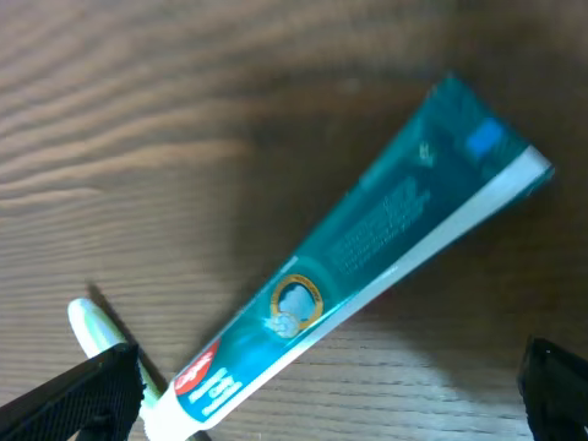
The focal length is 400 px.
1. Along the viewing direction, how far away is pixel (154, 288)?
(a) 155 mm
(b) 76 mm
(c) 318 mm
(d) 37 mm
a
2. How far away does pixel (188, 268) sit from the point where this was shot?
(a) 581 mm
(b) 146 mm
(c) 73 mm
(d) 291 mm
b
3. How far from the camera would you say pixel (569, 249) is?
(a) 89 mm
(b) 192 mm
a
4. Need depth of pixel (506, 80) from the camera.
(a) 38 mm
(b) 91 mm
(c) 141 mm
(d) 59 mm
b
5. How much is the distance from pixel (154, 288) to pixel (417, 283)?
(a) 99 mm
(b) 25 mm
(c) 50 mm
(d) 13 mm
a
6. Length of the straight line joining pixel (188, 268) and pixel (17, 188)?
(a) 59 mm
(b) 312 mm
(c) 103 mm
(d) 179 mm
c
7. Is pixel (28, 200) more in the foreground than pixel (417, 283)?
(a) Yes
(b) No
b
